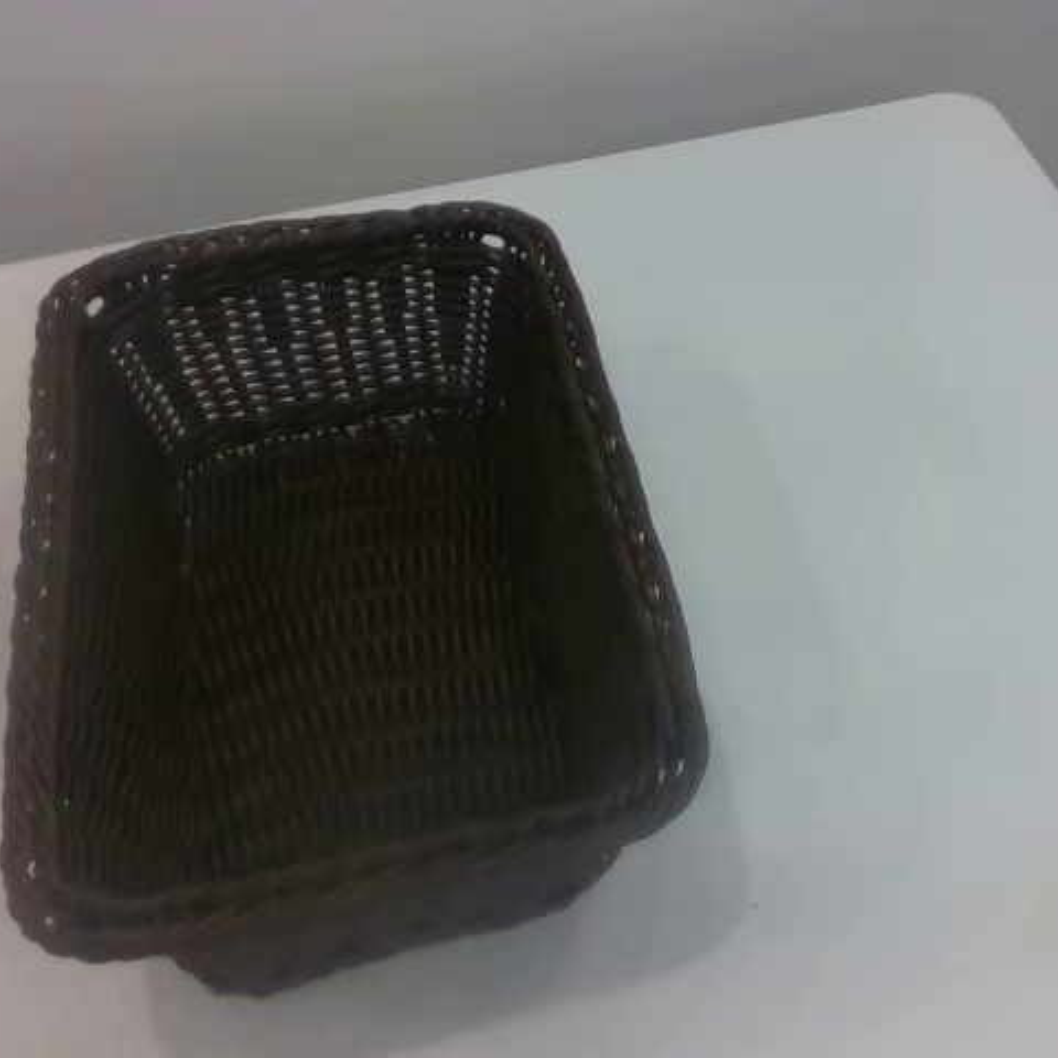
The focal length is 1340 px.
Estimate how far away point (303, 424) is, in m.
0.59
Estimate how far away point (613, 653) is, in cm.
44.0
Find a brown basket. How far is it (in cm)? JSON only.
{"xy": [353, 699], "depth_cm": 49.8}
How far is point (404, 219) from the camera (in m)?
0.55
